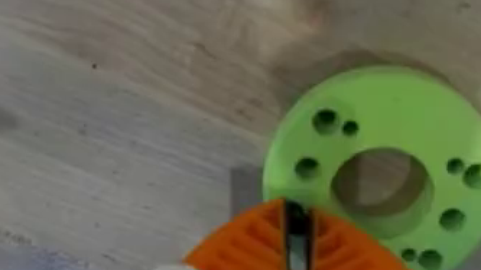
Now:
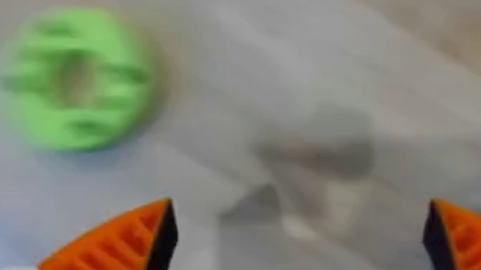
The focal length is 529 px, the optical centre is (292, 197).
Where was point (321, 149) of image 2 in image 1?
out of view
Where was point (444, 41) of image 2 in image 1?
out of view
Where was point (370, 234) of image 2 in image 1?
out of view
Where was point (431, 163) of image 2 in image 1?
out of view
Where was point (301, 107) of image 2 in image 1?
out of view
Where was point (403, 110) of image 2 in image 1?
out of view
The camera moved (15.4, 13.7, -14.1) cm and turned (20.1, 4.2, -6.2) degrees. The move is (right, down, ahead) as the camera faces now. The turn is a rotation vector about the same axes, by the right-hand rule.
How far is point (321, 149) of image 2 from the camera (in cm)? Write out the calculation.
Same point in image 1: out of view, so can't triangulate
Depth by eye ≈ 34.6 cm
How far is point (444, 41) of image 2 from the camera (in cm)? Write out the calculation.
Same point in image 1: out of view, so can't triangulate
Depth by eye ≈ 33.9 cm
